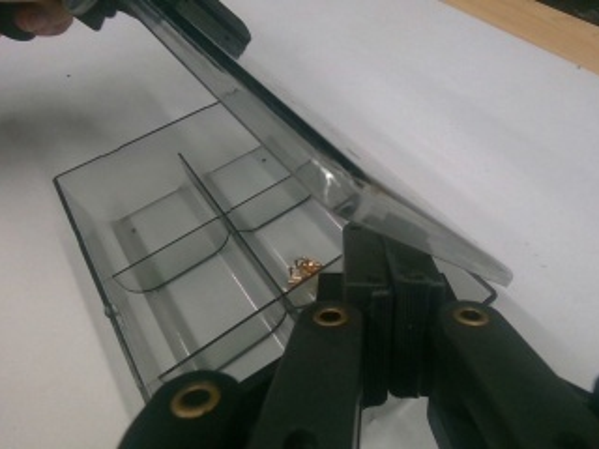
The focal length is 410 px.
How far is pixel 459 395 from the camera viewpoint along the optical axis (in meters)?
0.060

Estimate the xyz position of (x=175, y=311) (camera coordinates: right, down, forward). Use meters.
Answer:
(-0.062, 0.044, 0.209)

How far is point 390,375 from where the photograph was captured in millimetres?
78

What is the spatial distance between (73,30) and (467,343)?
1.554 feet

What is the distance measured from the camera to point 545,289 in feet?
0.625

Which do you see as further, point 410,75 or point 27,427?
point 410,75

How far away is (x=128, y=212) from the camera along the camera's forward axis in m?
0.252

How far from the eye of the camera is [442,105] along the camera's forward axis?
281 millimetres

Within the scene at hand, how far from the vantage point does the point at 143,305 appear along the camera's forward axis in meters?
0.215

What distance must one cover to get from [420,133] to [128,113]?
21.8 cm

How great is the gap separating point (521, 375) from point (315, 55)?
1.076 ft

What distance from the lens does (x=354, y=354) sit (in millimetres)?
61

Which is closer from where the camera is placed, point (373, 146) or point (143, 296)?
point (143, 296)

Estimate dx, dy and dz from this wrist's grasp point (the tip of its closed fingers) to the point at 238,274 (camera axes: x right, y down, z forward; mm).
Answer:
(-50, 19, 105)

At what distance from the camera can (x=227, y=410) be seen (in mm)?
55

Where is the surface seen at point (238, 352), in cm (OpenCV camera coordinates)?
(-2.8, 5.9, 19.1)

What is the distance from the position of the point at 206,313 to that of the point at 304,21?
0.289 metres

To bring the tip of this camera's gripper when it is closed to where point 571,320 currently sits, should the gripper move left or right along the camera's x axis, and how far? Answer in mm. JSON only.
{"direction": "right", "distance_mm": 109}

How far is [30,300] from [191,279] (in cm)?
8.8

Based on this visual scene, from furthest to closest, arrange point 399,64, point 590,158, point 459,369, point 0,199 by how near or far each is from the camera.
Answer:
point 399,64 > point 0,199 > point 590,158 > point 459,369

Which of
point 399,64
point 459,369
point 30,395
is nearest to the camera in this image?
point 459,369

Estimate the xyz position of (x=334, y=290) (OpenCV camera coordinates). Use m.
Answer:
(0.007, 0.014, 0.084)

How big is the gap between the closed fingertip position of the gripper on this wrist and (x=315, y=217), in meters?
0.122

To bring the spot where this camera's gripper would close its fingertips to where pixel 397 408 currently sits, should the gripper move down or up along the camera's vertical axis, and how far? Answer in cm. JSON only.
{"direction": "down", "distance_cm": 7.1}

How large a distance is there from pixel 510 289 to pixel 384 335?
147 mm

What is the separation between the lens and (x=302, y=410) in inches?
2.03

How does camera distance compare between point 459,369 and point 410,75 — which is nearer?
point 459,369
